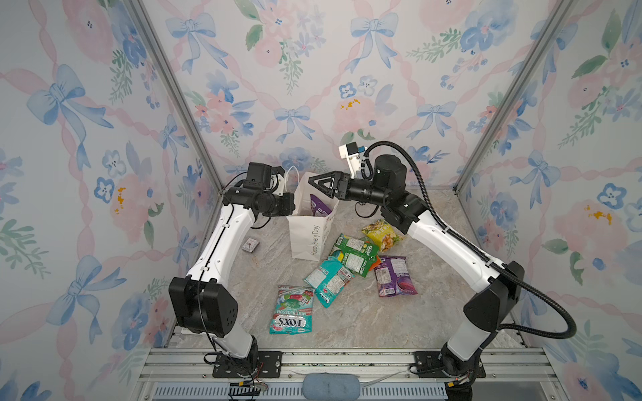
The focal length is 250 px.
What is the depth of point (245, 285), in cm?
91.7
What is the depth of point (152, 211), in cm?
77.9
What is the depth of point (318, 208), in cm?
95.4
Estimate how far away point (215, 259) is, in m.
0.47
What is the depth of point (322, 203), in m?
0.96
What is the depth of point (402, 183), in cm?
56.1
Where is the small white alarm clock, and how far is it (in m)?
(251, 244), 0.999 m
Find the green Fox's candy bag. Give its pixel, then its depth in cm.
(358, 254), 94.5 cm
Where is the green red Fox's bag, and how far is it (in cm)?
(296, 303), 84.2 cm
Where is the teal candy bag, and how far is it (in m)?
(331, 278), 0.890 m
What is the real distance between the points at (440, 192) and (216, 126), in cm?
105.3
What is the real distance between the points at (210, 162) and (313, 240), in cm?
63.5
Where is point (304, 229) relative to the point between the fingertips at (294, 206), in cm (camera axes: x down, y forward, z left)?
7.5, -0.8, -3.4
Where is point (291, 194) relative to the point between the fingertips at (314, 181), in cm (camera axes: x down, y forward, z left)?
3.0, 5.6, 6.8
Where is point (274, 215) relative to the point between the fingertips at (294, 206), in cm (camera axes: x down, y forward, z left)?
2.8, -8.8, 4.8
